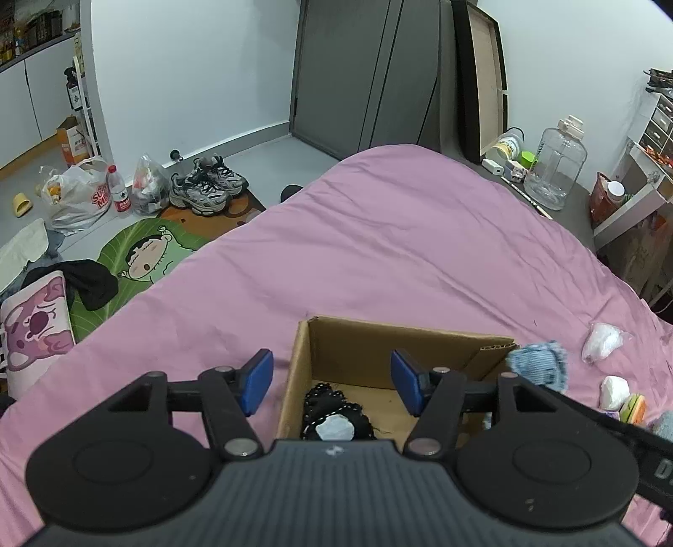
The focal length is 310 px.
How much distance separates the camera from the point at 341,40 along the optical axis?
103.4 cm

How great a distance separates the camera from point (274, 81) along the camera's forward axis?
4.067 feet

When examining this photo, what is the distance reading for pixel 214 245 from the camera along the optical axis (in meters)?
0.354

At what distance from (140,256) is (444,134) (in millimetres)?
955

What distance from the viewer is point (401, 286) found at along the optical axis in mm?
341

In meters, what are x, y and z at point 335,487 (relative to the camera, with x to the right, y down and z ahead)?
(0.000, 0.038, 0.048)

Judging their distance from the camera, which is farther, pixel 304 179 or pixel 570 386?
pixel 304 179

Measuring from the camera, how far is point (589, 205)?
0.645 metres

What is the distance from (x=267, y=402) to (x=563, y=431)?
232mm

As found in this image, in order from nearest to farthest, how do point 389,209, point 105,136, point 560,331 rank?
point 560,331
point 389,209
point 105,136

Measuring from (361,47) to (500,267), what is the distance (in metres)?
1.119

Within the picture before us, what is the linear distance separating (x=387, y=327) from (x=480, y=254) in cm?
25.9

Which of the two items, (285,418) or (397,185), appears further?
(397,185)

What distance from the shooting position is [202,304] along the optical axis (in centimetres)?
29.8

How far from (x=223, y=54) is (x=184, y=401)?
1336 mm

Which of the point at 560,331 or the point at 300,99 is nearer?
the point at 560,331

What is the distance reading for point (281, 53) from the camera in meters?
1.145

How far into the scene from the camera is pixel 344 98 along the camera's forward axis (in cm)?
121.2

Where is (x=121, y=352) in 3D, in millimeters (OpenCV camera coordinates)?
(-207, 70, 251)

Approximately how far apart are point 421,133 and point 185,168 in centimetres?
92.0

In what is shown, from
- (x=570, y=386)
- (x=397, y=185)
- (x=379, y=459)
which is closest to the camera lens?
(x=379, y=459)

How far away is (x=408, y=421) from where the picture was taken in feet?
0.794

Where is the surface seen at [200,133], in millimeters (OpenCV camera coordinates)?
(-563, -624, 1137)
